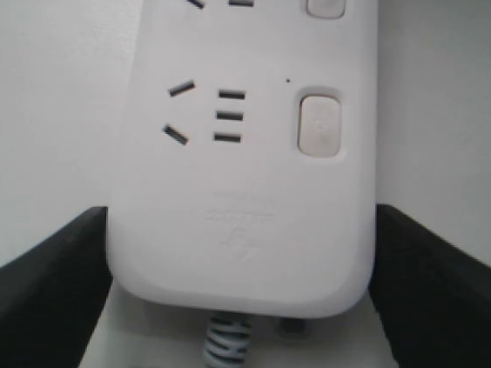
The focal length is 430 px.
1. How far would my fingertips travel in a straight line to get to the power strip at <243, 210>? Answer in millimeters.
Approx. 17 millimeters.
